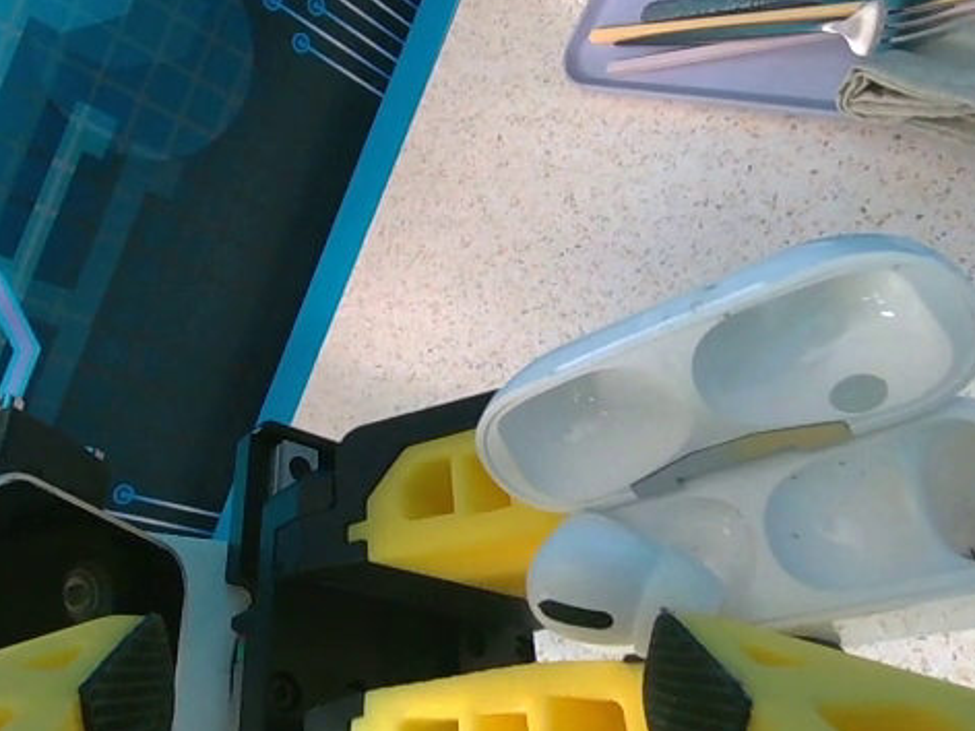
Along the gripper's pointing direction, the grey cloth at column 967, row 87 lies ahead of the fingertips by 11 inches.
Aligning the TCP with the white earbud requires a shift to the right.
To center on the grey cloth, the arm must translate right.
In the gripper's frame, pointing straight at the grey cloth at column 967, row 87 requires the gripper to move up.
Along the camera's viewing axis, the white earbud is 4 inches out.
